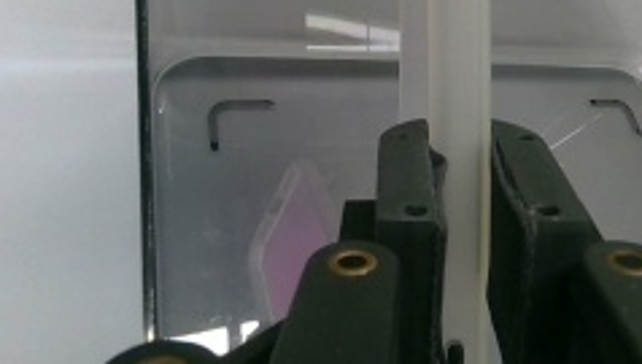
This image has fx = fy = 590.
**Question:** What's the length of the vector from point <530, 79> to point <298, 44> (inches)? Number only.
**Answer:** 4.0

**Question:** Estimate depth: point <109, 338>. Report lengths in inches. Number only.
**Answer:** 6.7

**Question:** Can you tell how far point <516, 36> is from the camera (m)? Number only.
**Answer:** 0.253

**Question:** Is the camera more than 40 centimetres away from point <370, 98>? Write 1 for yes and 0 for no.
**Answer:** 0

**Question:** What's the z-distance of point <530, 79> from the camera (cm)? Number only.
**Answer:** 24.4

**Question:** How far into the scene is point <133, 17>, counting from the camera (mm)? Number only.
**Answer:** 209

